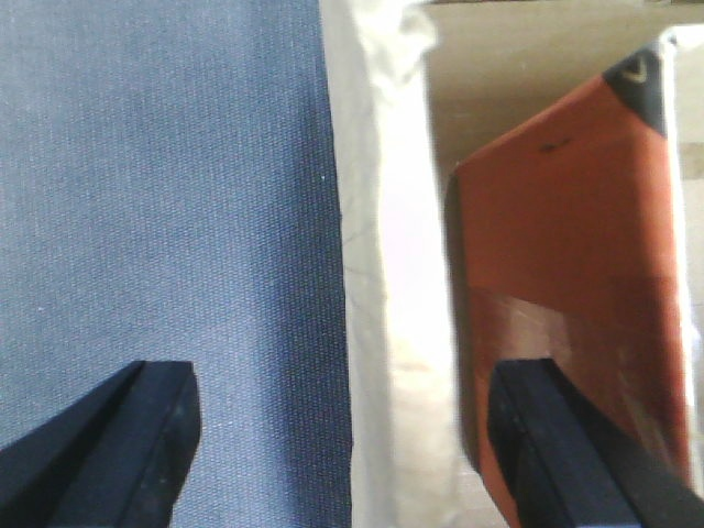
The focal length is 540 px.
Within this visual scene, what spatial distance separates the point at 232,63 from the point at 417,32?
197 millimetres

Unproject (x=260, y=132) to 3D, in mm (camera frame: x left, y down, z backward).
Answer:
(37, -50, -254)

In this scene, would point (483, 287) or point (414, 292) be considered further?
point (483, 287)

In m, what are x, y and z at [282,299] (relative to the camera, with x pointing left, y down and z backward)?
(0.026, 0.028, -0.252)

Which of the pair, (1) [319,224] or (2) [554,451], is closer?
(2) [554,451]

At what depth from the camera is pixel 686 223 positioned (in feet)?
0.770

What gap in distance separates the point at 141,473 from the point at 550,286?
0.370ft

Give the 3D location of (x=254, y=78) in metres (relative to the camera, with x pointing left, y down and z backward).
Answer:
(0.039, -0.076, -0.255)

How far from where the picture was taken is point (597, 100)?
0.109m

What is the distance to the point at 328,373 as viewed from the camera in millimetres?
251

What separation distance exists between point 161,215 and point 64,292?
57mm

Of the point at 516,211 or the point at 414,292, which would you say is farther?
the point at 516,211

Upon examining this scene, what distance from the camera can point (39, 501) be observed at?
69 millimetres

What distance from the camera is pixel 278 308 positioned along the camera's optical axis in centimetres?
25.2

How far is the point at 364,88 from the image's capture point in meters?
0.083

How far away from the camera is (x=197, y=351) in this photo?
9.91 inches

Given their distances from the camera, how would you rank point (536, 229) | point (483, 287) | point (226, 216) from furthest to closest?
point (226, 216)
point (483, 287)
point (536, 229)

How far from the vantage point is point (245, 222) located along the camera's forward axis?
253 mm

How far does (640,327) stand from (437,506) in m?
0.052

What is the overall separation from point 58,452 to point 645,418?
100mm

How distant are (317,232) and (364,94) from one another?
170 mm

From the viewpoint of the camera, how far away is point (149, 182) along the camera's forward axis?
0.831 feet

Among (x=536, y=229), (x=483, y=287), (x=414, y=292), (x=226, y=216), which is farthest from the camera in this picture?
(x=226, y=216)
